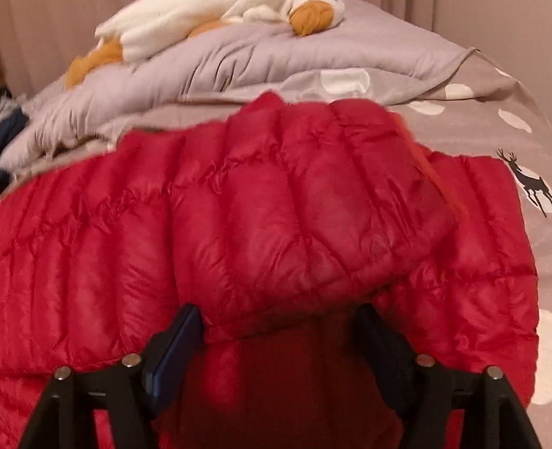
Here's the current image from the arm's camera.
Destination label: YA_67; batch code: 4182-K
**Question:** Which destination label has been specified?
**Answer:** YA_67

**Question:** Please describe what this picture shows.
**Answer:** A folded red quilted garment lies on a bed in front of two dark gripper fingers, with greyish bedding and a white and orange soft item behind it.

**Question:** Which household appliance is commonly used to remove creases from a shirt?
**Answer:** A clothes iron

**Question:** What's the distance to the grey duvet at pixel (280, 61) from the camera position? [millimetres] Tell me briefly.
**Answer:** It's about 296 mm away.

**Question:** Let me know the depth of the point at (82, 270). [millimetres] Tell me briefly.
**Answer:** The depth is 103 mm.

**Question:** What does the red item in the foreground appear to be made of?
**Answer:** It appears to be made of a thin, slightly shiny synthetic fabric with soft padding inside.

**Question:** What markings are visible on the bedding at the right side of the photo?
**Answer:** The bedding has pale round spots and a dark deer figure on it.

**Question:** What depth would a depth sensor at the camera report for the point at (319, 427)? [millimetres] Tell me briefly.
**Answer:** 74 mm or so.

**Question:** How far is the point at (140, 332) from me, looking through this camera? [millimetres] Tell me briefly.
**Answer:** I'd estimate 91 mm.

